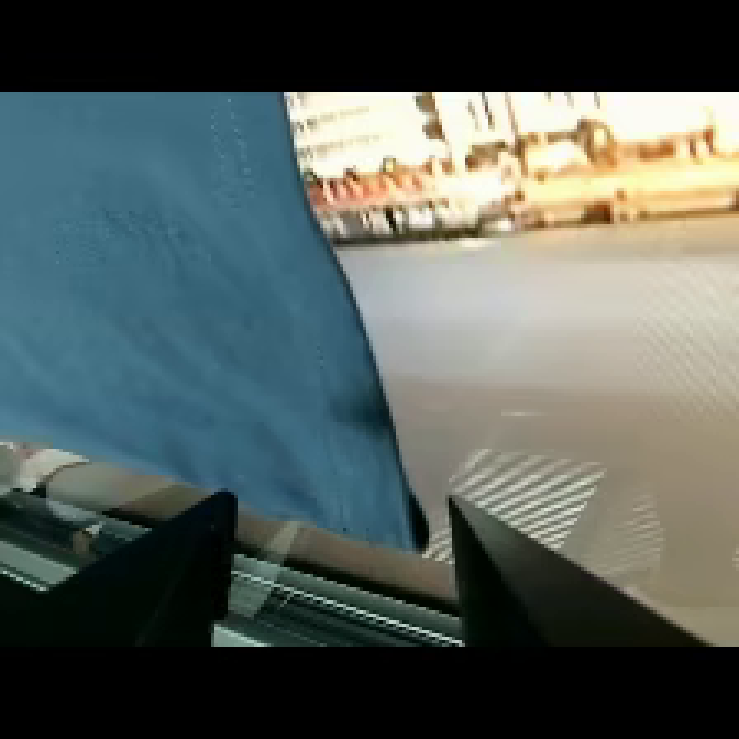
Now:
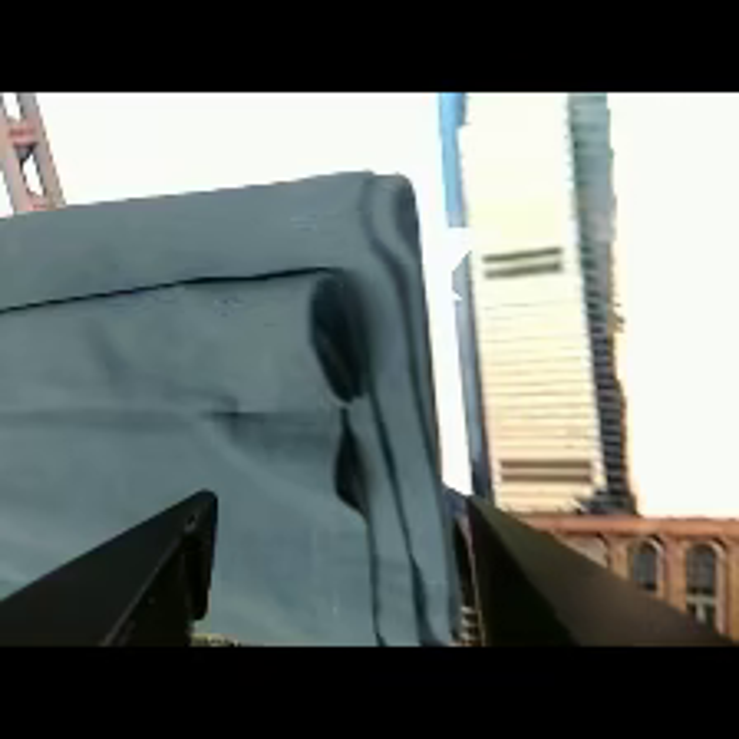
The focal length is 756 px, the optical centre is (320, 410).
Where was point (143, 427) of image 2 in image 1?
out of view
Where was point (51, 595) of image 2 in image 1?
on the gripper
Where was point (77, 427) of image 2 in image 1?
out of view
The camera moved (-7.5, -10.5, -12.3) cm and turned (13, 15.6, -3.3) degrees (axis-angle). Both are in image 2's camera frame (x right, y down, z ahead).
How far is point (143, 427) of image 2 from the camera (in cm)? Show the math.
Same point in image 1: out of view, so can't triangulate
Estimated depth ≈ 27.8 cm
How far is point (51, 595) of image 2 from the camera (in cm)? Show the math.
Same point in image 1: it moves with the camera, so can't triangulate
Estimated depth ≈ 11.3 cm
